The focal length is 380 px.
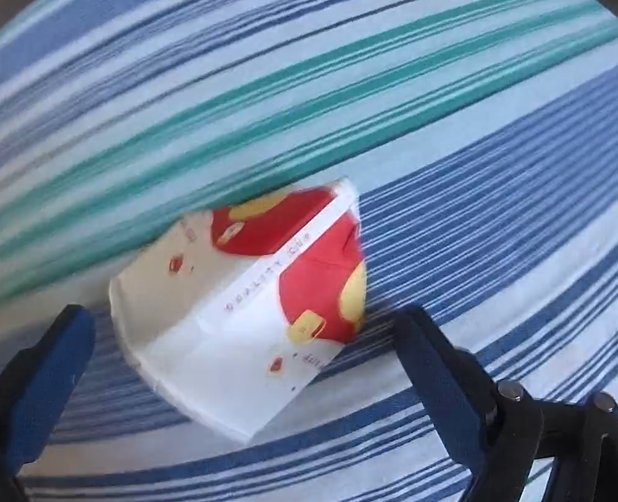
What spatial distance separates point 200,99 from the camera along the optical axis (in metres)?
0.14

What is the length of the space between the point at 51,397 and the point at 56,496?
0.293 ft

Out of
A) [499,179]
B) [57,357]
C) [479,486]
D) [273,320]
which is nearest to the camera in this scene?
[479,486]

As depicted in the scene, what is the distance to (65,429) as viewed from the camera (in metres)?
0.12

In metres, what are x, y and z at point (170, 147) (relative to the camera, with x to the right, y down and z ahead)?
(-0.055, -0.041, 0.141)

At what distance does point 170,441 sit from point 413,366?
0.09 m

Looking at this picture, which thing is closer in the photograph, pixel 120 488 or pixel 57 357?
pixel 57 357

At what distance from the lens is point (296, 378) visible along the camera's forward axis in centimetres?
11.6

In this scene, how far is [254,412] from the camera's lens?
4.37 inches

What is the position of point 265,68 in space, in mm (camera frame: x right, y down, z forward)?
(-16, -76, 146)

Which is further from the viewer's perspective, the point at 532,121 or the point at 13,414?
the point at 532,121

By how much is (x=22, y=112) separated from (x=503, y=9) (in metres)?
0.26

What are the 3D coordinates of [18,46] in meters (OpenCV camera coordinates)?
(-0.182, -0.129, 0.165)

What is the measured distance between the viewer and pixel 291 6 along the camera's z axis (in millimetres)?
153

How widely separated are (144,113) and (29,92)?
87mm

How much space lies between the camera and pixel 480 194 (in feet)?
0.43

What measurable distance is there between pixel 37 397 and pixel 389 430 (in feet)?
0.34

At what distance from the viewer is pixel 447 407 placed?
0.278 ft

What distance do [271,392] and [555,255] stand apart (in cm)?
11.2

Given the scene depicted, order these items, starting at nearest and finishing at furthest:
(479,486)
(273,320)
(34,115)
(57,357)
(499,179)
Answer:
(479,486) → (57,357) → (273,320) → (499,179) → (34,115)

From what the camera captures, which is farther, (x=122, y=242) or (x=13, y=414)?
(x=122, y=242)

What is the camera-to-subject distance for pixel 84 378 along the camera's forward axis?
12.4 cm

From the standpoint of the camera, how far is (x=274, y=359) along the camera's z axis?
11.0 cm
